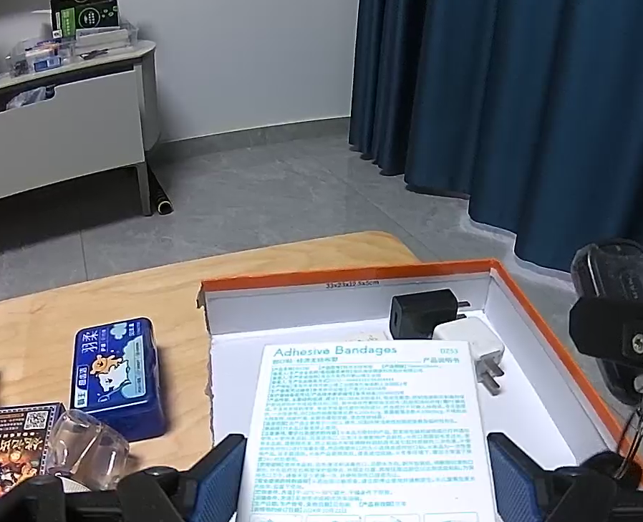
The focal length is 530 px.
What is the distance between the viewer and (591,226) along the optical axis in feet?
3.69

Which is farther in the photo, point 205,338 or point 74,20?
point 74,20

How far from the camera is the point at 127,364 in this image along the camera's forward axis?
0.34m

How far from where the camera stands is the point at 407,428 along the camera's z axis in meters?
0.14

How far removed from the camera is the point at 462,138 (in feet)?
4.92

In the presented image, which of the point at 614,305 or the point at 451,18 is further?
the point at 451,18

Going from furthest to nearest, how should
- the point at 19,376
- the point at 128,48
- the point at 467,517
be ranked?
1. the point at 128,48
2. the point at 19,376
3. the point at 467,517

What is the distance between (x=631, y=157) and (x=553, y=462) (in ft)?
2.96

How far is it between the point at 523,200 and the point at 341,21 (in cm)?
96.4

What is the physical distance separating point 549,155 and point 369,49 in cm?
79.3

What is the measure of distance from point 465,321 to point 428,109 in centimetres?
122.3

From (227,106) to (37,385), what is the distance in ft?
5.16

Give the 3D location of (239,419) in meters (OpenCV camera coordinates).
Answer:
(-0.055, 0.103, 0.340)

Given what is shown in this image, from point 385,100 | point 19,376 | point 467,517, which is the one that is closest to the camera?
point 467,517

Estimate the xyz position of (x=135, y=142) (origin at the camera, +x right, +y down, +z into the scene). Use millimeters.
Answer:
(-472, -308, 1278)

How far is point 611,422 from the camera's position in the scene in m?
0.28

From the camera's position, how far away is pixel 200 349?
403mm

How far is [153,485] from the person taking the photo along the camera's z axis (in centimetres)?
9.5

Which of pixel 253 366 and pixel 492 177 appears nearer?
pixel 253 366

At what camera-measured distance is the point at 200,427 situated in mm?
336

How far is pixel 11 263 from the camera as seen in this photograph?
1.27m

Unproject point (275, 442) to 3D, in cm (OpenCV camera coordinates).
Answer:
(-1.3, 5.0, 14.2)

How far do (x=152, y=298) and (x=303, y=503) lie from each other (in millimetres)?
368
